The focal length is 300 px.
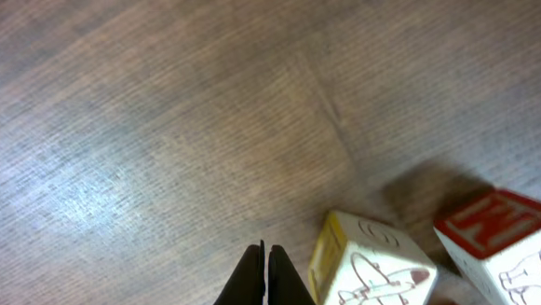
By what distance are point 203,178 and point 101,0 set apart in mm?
78

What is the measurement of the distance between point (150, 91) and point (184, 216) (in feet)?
0.171

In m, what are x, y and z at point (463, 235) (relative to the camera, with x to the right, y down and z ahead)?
(0.068, 0.029, 0.107)

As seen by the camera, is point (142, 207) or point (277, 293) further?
point (142, 207)

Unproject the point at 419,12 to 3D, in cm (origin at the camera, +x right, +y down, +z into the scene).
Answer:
(5.5, -5.1, 11.0)

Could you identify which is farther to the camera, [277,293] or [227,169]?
[227,169]

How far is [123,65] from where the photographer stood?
11.5 cm

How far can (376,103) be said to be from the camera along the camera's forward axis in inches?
4.55

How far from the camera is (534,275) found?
0.093 m

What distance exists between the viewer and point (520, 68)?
0.113 m

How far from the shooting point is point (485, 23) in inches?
4.34

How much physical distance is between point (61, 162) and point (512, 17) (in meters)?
0.182

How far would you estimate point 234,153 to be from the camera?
0.393 ft

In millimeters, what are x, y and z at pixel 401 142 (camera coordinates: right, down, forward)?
(51, -4, 118)

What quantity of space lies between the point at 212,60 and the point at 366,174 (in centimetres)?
7.5

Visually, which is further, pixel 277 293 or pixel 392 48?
pixel 392 48

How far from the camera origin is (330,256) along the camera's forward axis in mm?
106

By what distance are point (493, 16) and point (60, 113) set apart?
169 millimetres

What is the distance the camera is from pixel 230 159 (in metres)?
0.120

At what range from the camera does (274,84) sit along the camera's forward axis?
11.5cm
